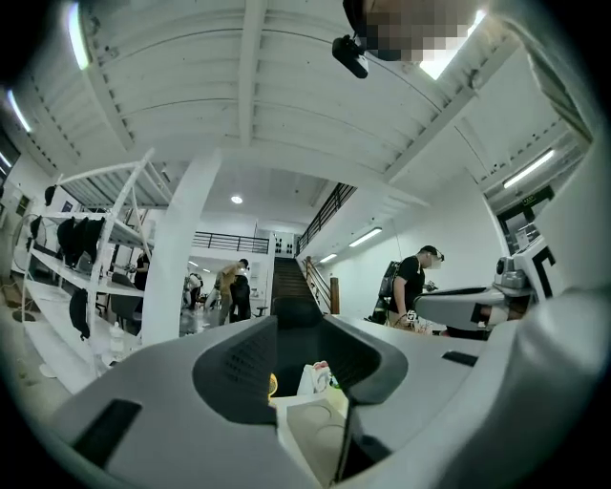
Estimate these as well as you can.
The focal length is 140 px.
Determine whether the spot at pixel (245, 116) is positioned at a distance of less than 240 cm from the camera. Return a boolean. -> true
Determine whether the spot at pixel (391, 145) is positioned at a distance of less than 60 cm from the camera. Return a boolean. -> false
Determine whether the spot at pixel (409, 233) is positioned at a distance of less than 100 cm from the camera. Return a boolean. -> false
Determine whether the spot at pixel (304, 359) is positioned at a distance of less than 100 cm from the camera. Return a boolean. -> true
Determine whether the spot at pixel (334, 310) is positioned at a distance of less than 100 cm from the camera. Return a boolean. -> false
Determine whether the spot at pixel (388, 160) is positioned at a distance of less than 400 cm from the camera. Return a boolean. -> true
